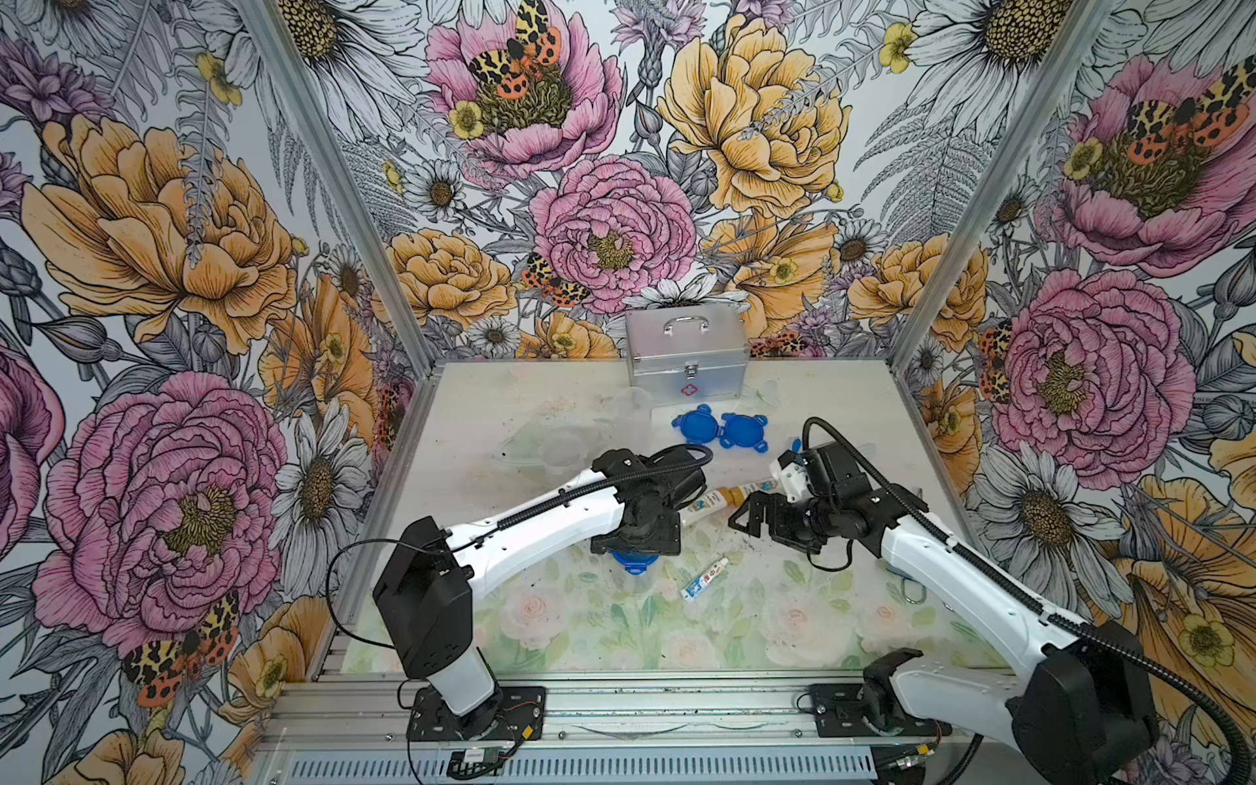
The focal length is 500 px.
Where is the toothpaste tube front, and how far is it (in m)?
(693, 587), 0.872 m
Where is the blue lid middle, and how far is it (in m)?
(741, 430), 1.102 m
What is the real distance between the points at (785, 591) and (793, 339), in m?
0.625
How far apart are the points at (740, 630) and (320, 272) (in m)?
0.955
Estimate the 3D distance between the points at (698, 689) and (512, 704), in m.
0.289
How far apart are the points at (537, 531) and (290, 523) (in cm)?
55.6
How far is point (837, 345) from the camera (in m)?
1.255
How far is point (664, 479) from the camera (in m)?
0.629
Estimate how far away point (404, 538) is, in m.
0.461
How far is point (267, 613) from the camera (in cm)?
74.7
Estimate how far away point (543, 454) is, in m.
0.908
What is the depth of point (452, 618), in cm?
42.9
